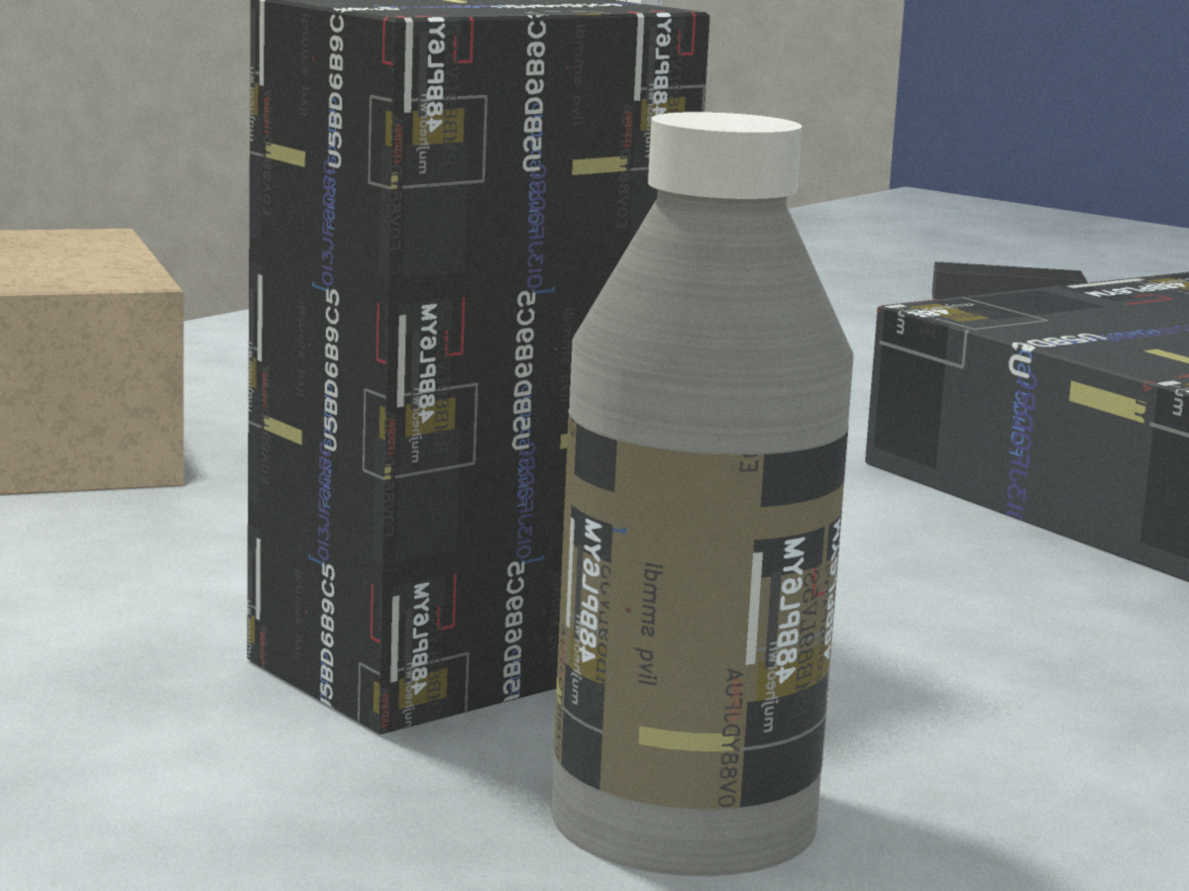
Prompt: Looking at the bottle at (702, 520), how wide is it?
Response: ~5.6 centimeters

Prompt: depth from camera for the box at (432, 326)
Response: ~50.7 centimeters

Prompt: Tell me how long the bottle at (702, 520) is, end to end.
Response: ~15.5 centimeters

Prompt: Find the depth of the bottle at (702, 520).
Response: ~44.2 centimeters

